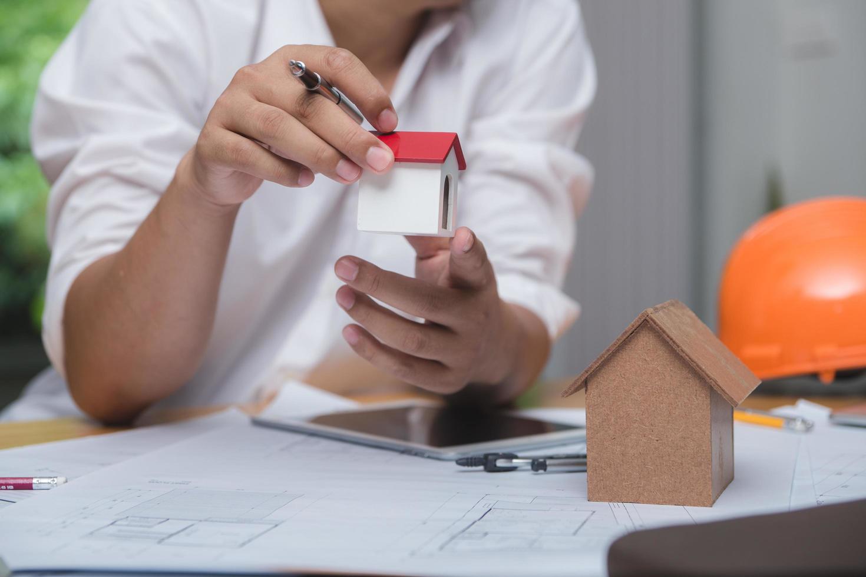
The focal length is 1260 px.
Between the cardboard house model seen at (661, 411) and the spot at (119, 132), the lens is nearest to the cardboard house model seen at (661, 411).
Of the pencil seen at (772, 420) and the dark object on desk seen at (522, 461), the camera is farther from the pencil.
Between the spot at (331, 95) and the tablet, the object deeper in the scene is the tablet.
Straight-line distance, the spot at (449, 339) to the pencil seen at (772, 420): 24.4 centimeters.
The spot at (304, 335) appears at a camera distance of 109.9 centimeters.
